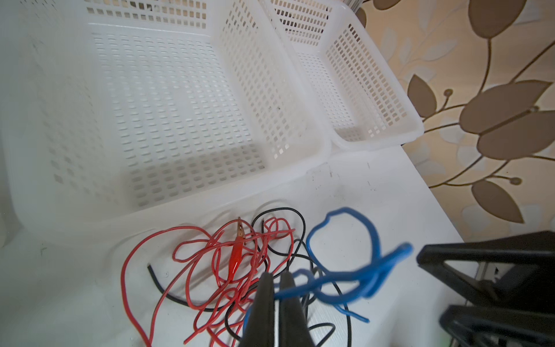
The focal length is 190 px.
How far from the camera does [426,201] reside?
1.555 ft

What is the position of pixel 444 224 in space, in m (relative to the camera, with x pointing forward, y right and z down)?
(0.466, 0.404, 0.117)

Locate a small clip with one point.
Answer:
(236, 255)

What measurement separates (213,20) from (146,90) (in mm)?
178

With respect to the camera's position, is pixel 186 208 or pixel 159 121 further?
pixel 159 121

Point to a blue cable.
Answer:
(345, 276)

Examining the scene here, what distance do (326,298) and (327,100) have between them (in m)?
0.44

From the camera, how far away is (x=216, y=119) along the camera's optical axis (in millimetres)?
301

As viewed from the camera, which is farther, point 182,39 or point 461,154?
point 461,154

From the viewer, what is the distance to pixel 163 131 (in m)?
0.26

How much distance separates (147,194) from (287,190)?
19.0 centimetres

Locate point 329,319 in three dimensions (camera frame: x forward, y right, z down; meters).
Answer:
(0.264, 0.072, 0.187)

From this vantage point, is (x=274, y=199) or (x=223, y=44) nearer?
(x=274, y=199)

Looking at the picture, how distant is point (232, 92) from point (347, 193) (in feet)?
0.89

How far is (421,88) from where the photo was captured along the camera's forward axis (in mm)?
512

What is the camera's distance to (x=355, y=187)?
384 mm

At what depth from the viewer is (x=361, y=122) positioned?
0.46 m

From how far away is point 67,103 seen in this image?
0.18 metres

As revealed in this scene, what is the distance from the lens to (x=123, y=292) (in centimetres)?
18.3
